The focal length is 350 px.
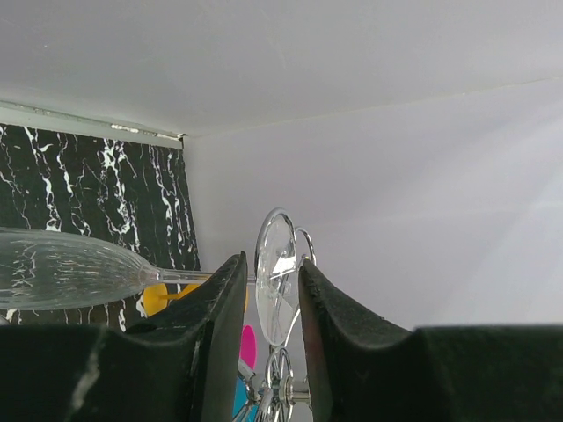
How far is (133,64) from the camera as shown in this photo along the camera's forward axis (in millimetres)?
386

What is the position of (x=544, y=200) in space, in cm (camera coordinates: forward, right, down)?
(67.1, 53.0, -2.7)

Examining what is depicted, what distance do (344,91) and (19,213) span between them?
52.4 centimetres

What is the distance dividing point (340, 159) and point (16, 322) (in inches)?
24.89

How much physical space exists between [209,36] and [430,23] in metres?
0.247

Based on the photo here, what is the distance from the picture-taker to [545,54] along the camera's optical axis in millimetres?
524

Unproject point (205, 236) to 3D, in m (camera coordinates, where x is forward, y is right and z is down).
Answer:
(0.839, -0.170, 0.057)

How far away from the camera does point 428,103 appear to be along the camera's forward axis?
71.9 cm

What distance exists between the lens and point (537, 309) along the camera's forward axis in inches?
26.94

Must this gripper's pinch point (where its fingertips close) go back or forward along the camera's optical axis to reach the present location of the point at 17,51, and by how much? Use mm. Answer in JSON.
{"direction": "forward", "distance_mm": 161}

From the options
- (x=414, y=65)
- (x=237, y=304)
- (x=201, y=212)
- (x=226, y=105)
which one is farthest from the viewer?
(x=201, y=212)

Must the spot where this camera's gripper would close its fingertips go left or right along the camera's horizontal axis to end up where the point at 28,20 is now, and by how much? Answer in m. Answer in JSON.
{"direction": "left", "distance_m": 0.194}

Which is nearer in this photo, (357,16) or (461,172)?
(357,16)

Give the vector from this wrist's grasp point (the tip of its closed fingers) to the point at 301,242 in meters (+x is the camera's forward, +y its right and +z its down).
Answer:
(0.653, 0.062, 0.048)

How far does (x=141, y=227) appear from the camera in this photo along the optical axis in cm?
61.5

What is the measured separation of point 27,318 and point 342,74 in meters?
0.530

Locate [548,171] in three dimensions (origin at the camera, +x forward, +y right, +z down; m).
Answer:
(0.668, 0.536, -0.082)

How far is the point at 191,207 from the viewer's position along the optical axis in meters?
0.814

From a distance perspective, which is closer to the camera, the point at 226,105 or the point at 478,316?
the point at 226,105

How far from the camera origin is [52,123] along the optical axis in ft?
1.501

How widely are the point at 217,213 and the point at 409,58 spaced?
540mm

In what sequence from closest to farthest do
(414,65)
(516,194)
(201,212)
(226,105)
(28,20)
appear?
(28,20) < (414,65) < (226,105) < (516,194) < (201,212)

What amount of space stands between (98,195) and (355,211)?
0.510 m

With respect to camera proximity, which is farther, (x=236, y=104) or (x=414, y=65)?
(x=236, y=104)

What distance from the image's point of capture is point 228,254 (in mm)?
848

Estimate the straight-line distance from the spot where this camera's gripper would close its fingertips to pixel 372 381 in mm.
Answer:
107

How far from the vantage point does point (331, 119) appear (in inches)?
30.40
